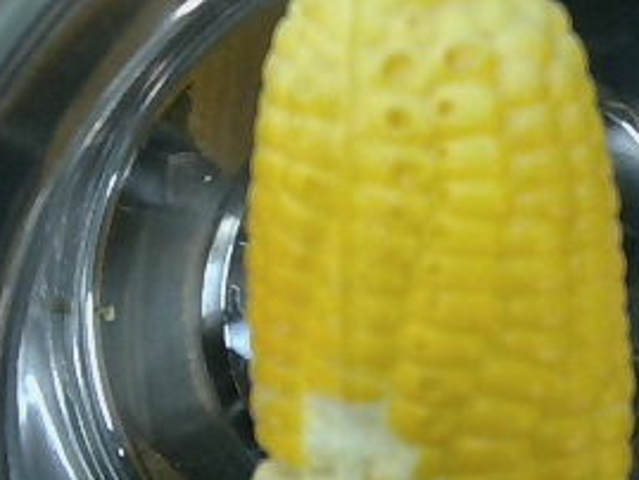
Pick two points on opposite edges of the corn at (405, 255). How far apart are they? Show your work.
Actual span ≈ 4.5 cm
Edge pixels: (248, 260), (619, 250)
Span in pixels = sqrt((619 - 248)^2 + (260 - 250)^2) = 371 px
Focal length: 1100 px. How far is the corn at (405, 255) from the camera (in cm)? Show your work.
Depth = focal length * actual span / span in pixels = 1100 * 4.5 / 371 = 13.3 cm
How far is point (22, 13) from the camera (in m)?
0.170
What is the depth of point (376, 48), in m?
0.123
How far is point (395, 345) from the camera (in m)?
0.129
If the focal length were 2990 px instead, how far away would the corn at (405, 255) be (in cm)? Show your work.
Depth = focal length * actual span / span in pixels = 2990 * 4.5 / 371 = 36.3 cm
